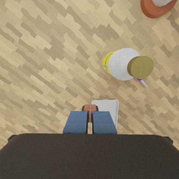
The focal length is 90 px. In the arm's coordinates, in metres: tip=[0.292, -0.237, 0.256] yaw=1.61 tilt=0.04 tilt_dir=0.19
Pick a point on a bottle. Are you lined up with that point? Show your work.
Bottle: at (121, 62)
Spot straight below the gripper: (89, 81)
Error right in the image ≈ 0.051 m
Error up in the image ≈ 0.072 m
Image right, in the arm's axes = (cos(yaw), sin(yaw)) = (cos(1.61), sin(1.61)) = (-0.039, 0.999)
Image up, in the arm's axes = (-sin(yaw), cos(yaw)) = (-0.999, -0.039)
Move = error right × image right + error up × image up = 0.051 × (-0.039, 0.999) + 0.072 × (-0.999, -0.039) = (-0.074, 0.048) m
New position = tip + move = (0.292, -0.237) + (-0.074, 0.048) = (0.218, -0.189) m
Distance to move = √((-0.074)² + 0.048²) = 0.088 m
Lined up (within 0.02 m)? 0.088 ≥ 0.02, so no
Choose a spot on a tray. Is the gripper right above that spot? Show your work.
Tray: at (108, 106)
Spot straight below the gripper: (89, 81)
Error right in the image ≈ 0.071 m
Error up in the image ≈ -0.098 m
Image right, in the arm's axes = (cos(yaw), sin(yaw)) = (cos(1.61), sin(1.61)) = (-0.039, 0.999)
Image up, in the arm's axes = (-sin(yaw), cos(yaw)) = (-0.999, -0.039)
Move = error right × image right + error up × image up = 0.071 × (-0.039, 0.999) + (-0.098) × (-0.999, -0.039) = (0.095, 0.075) m
New position = tip + move = (0.292, -0.237) + (0.095, 0.075) = (0.387, -0.162) m
Distance to move = √(0.095² + 0.075²) = 0.121 m
Lined up (within 0.02 m)? 0.121 ≥ 0.02, so no
